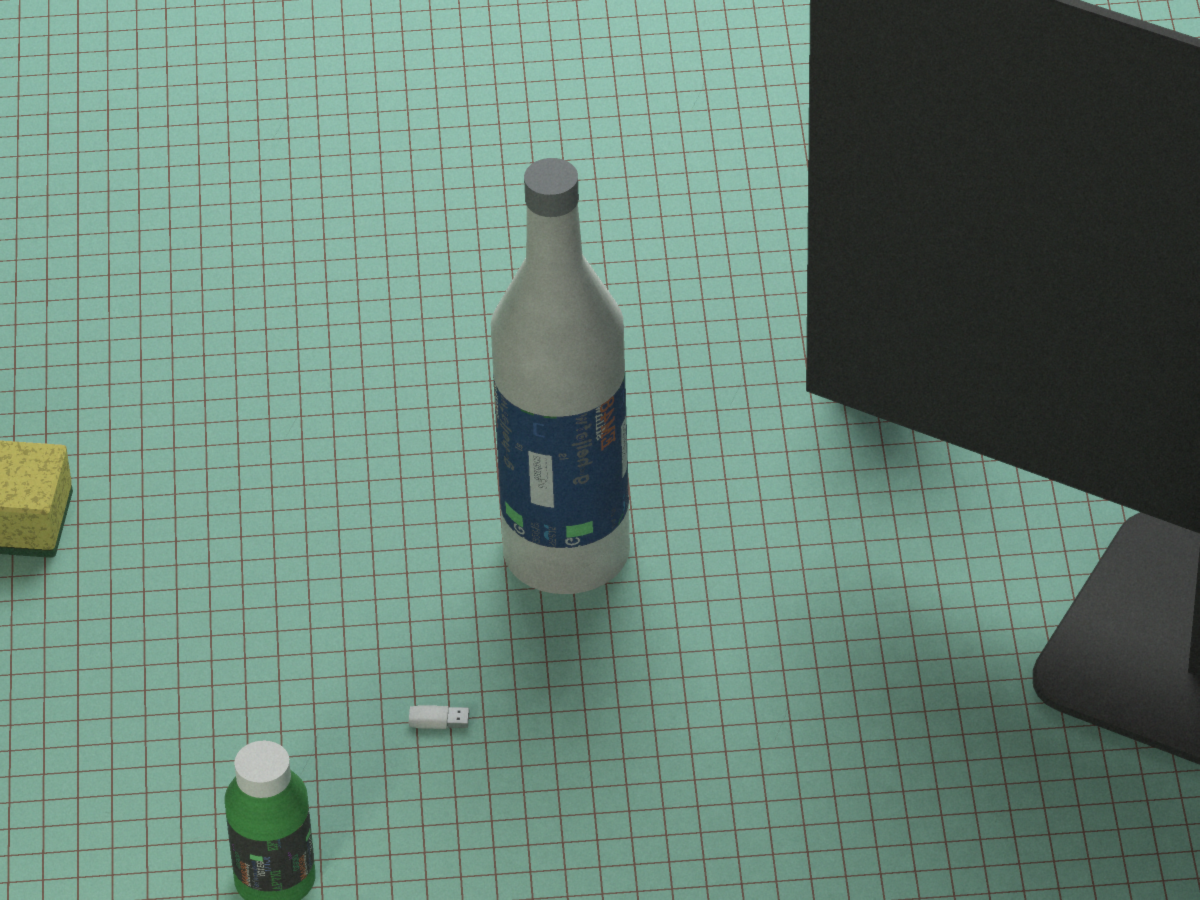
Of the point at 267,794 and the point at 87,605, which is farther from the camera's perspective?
the point at 87,605

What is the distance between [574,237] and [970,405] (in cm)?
25.8

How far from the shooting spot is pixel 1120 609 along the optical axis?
2.875 m

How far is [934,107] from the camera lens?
8.773 feet

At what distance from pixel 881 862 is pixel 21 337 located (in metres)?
0.675

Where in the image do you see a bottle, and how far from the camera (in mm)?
[560,402], 2792 mm

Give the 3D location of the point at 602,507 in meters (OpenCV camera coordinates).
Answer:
(0.001, 0.034, 2.865)

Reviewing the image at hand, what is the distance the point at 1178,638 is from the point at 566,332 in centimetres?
40.7

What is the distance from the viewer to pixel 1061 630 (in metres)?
2.865

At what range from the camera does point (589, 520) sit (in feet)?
9.404

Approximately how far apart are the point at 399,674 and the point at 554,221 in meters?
0.309

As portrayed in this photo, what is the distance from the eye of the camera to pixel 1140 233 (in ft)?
8.728

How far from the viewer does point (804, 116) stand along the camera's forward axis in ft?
10.480

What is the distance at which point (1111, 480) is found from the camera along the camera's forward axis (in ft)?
9.198

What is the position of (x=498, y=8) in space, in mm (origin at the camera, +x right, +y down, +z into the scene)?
(-68, -294, 3276)

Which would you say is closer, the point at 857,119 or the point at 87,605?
the point at 857,119

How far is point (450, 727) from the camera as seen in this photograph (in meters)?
2.835

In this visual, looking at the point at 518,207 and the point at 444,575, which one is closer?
the point at 444,575
